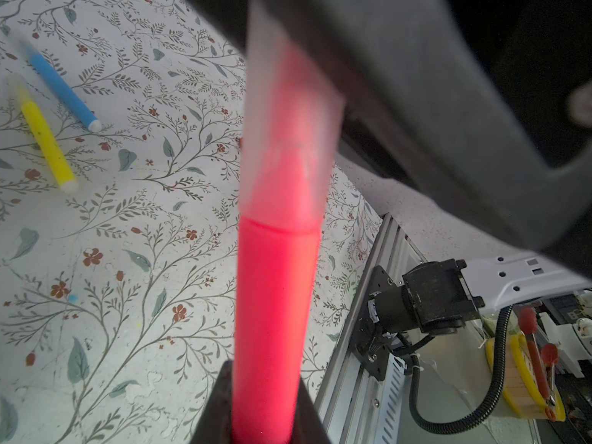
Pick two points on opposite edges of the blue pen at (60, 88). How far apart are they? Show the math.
Real size: about 15.4 cm
Endpoints: (10, 30), (98, 131)
Apparent size = sqrt((98 - 10)^2 + (131 - 30)^2) = 134 px
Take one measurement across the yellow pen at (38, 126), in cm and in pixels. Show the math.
Real size: about 14.1 cm
Endpoints: (11, 73), (72, 192)
Apparent size = sqrt((72 - 11)^2 + (192 - 73)^2) = 134 px
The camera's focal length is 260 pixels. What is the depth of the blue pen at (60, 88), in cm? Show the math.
Depth = focal length * real size / apparent size = 260 * 15.4 / 134 = 29.9 cm
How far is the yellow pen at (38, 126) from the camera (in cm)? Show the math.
Depth = focal length * real size / apparent size = 260 * 14.1 / 134 = 27.4 cm
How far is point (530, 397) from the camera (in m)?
0.549
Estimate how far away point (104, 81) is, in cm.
34.1
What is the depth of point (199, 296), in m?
0.286
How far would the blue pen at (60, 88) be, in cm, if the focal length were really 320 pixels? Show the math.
Depth = focal length * real size / apparent size = 320 * 15.4 / 134 = 36.8 cm
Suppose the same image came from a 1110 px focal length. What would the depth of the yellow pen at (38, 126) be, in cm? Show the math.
Depth = focal length * real size / apparent size = 1110 * 14.1 / 134 = 116.8 cm
